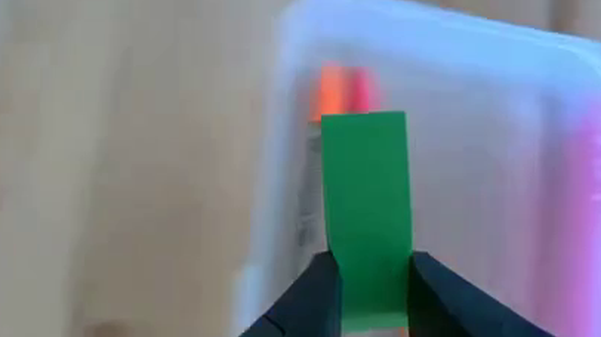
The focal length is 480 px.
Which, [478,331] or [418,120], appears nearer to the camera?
[478,331]

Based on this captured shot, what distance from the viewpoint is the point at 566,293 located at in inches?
8.11

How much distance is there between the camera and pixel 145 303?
0.177m

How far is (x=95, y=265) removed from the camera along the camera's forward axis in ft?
0.575

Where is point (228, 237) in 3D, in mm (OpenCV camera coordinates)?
(-27, 27, 185)

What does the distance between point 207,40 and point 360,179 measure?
11.7 centimetres

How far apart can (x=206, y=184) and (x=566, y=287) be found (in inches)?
6.44

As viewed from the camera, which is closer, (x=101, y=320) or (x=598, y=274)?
(x=101, y=320)

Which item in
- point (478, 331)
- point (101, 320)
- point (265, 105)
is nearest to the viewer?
point (478, 331)

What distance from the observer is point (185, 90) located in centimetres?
18.9

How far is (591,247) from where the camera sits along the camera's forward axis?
0.692ft

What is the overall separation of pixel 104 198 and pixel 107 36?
61 mm

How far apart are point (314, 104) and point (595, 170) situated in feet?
0.446

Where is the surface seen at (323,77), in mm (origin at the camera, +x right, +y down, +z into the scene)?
(9, -36, 191)

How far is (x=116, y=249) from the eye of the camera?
177 mm

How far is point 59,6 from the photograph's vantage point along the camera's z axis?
7.26 inches

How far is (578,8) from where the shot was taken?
0.226 meters
